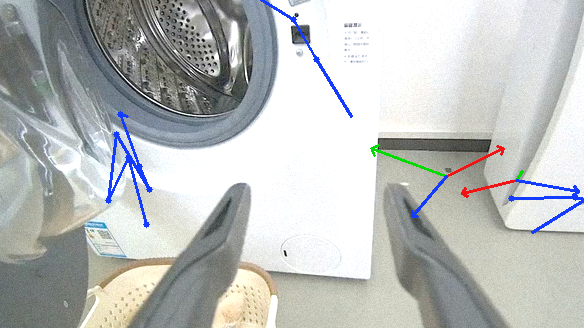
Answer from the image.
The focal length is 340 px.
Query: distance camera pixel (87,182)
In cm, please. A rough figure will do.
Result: 29
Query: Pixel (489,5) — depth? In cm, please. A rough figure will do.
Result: 77
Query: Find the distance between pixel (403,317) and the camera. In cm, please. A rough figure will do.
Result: 60
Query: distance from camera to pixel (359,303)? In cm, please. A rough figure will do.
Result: 63
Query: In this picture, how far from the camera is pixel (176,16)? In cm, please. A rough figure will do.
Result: 80
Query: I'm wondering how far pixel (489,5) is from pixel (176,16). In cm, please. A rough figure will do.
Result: 73
